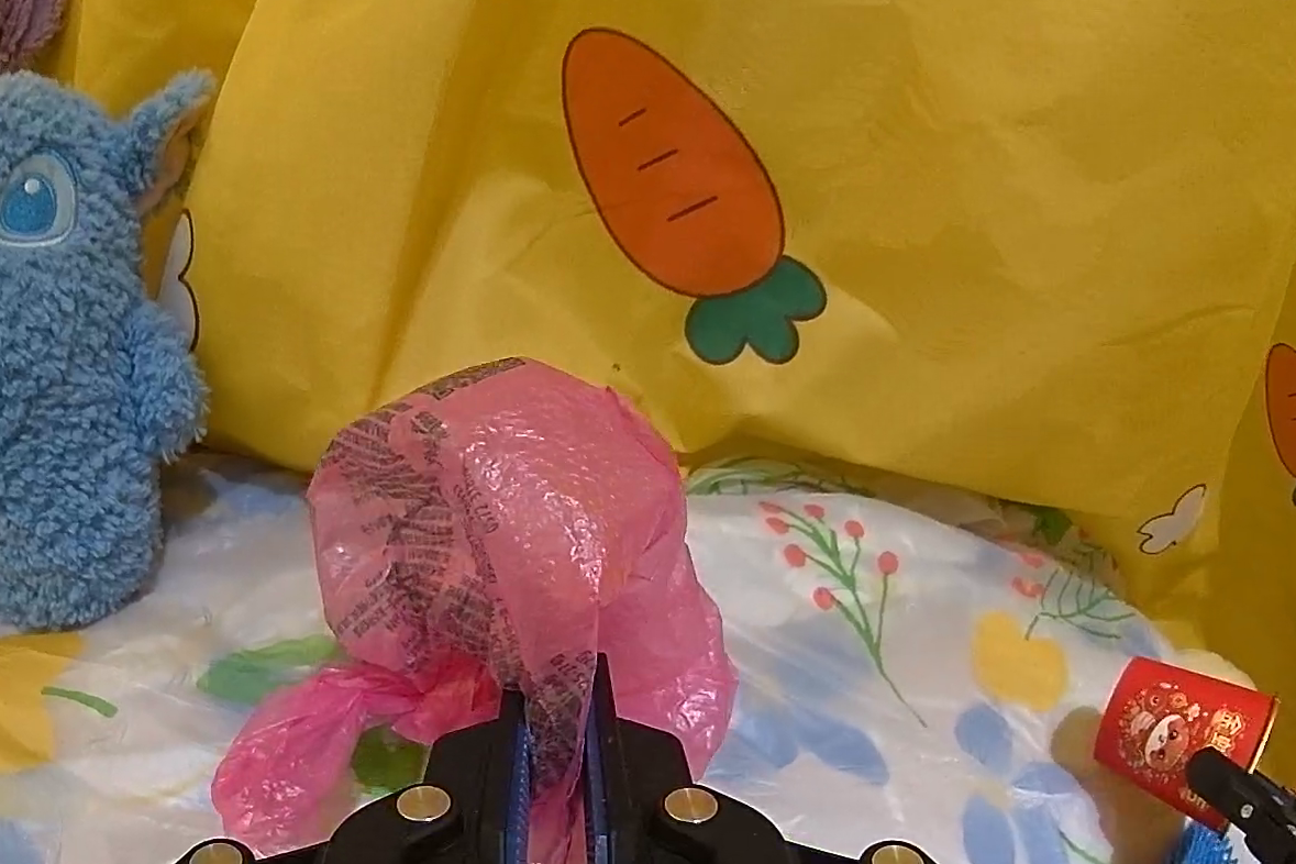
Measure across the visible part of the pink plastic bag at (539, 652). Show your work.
Actual span ≈ 10.2 cm
Endpoints: (320, 581), (729, 714)
Span in the image = √((729 − 320)² + (714 − 581)²) = 430 px
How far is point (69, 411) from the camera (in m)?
0.172
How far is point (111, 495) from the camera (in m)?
0.188
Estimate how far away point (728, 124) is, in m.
0.245
